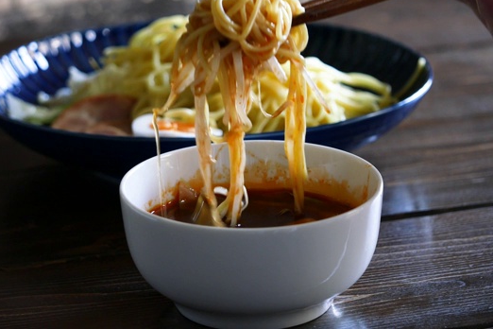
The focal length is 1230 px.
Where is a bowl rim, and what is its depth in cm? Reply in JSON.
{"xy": [179, 140], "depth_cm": 59.4}
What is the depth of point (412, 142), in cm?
70.7
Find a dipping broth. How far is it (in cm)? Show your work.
Pixel: (259, 207)
Edge pixels: (149, 211), (353, 207)
Span in the image = √((353 - 149)² + (211 - 207)²) = 204 px
Actual span ≈ 9.1 cm
Depth = focal length · actual span / span in the image = 1230 · 9.1 / 204 = 54.9 cm
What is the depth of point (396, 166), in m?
0.674
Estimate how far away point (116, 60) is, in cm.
79.3
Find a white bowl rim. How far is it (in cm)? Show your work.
Pixel: (259, 229)
Edge pixels: (121, 200), (382, 191)
Span in the image = √((382 - 121)² + (200 - 191)²) = 261 px
Actual span ≈ 10.5 cm
Depth = focal length · actual span / span in the image = 1230 · 10.5 / 261 = 49.5 cm
